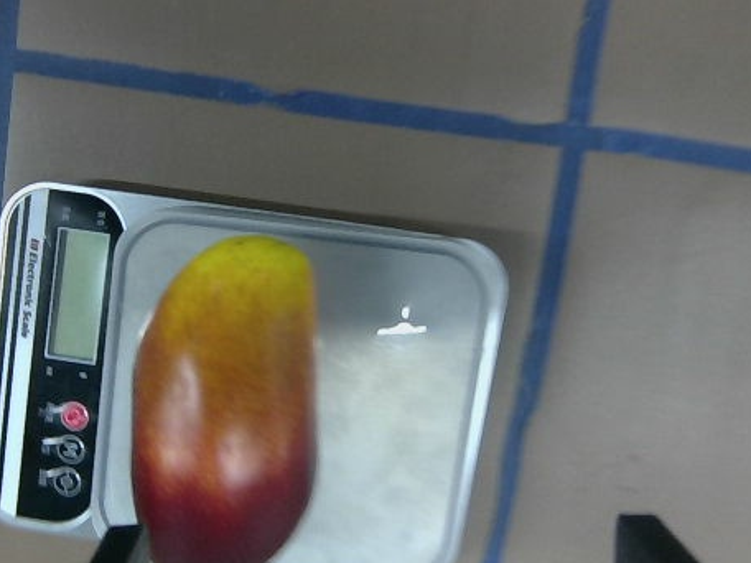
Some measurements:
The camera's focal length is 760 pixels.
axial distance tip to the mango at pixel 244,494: 8.1cm.
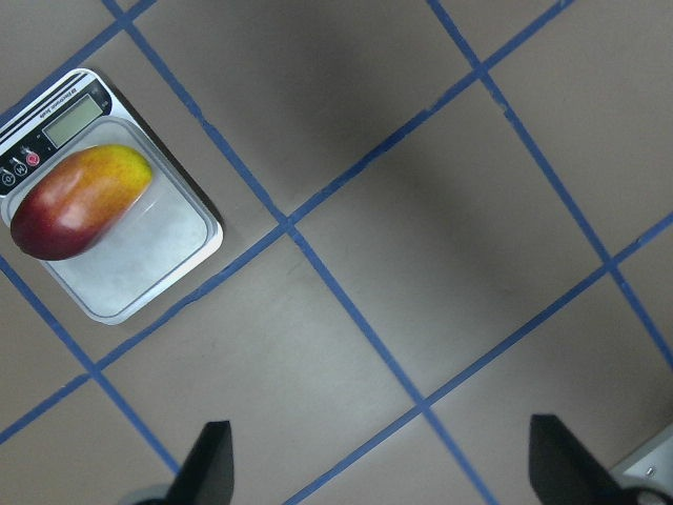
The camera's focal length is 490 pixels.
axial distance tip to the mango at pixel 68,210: 23.0cm.
